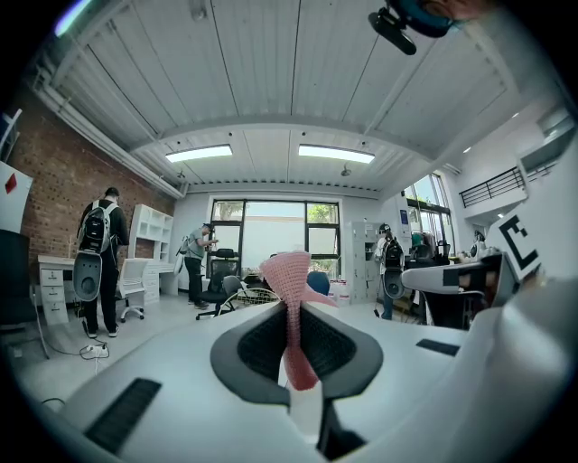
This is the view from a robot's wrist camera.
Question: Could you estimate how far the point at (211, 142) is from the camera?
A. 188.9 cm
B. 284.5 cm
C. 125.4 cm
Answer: A.

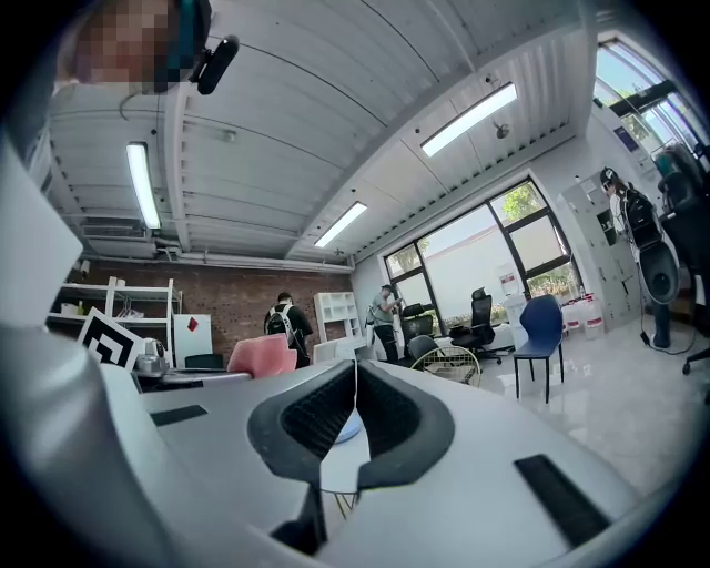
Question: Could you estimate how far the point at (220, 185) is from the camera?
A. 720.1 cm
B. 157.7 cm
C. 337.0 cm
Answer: B.

